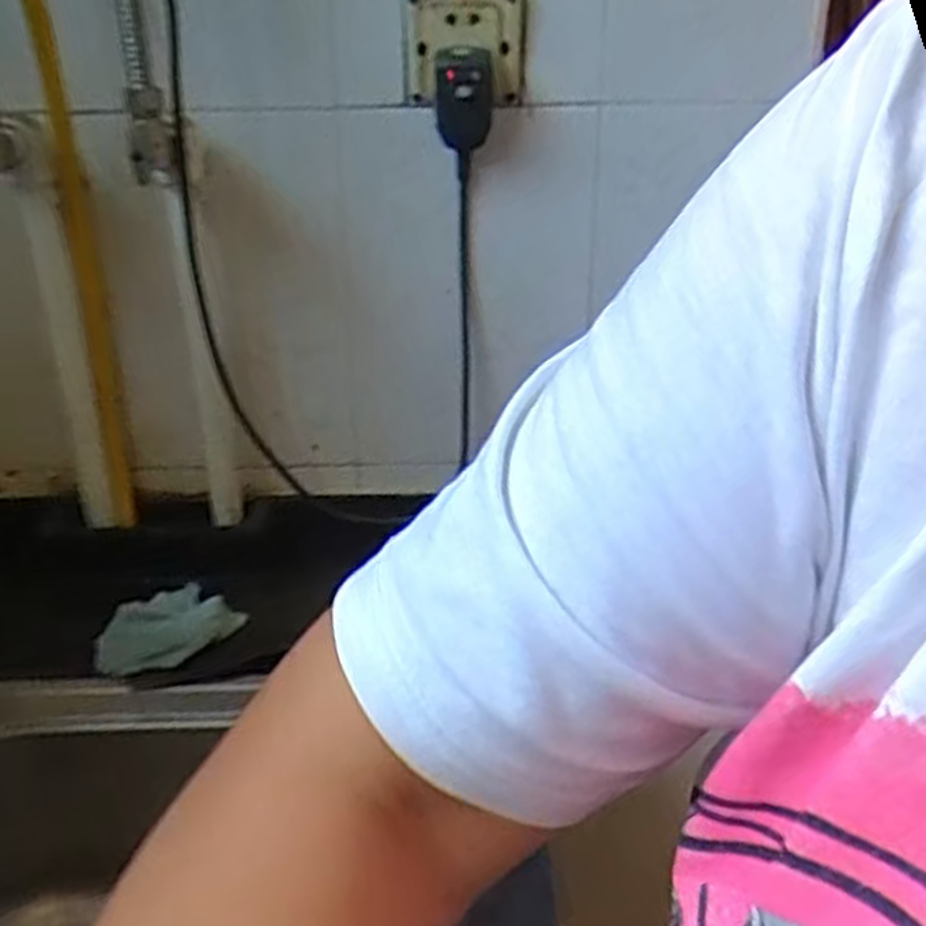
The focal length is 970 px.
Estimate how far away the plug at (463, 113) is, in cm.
70.3
